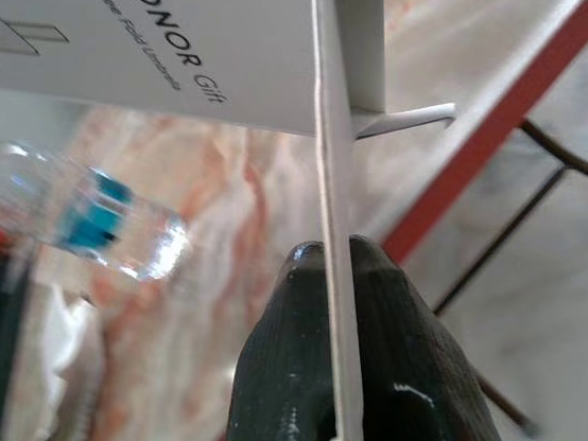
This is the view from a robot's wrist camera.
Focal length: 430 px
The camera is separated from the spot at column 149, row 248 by 11.8 in.
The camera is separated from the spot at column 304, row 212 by 7.9 in.
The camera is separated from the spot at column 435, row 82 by 6.8 in.
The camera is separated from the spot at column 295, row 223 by 8.0 in.
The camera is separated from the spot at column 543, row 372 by 30.1 in.
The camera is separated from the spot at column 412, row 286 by 2.9 in.
